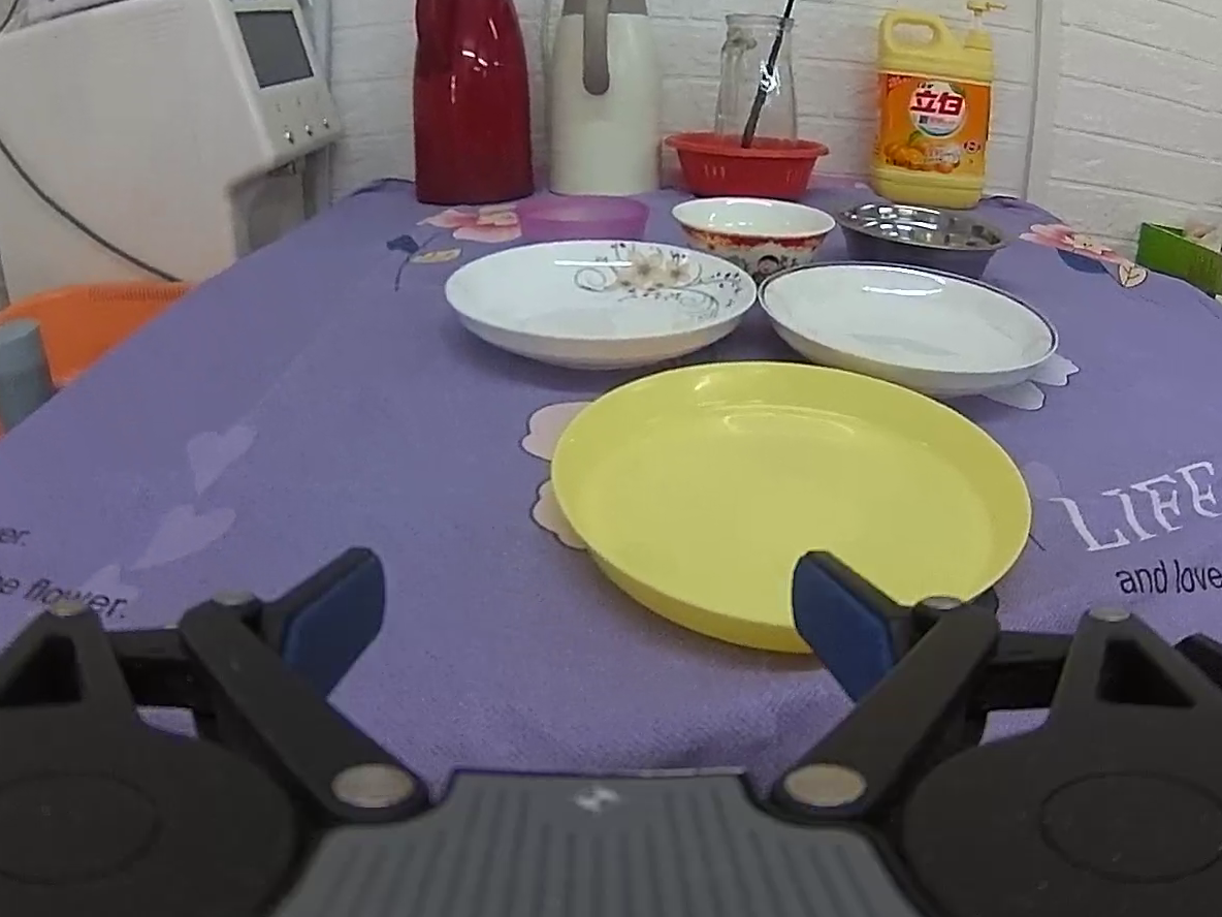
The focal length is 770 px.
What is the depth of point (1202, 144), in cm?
88.3
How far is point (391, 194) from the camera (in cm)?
87.0
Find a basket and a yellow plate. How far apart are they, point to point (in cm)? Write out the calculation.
Basket: pixel (719, 165), depth ≈ 78.1 cm
Yellow plate: pixel (696, 482), depth ≈ 30.0 cm
Gap in the image plane ≈ 27.4 cm
Depth gap = 78.1 - 30.0 = 48.1 cm
Distance = sqrt(gap in the image plane^2 + depth gap^2) = sqrt(27.4^2 + 48.1^2) = 55.4 cm
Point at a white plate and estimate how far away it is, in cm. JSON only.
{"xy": [576, 306], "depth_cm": 47.7}
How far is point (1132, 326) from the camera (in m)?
0.471
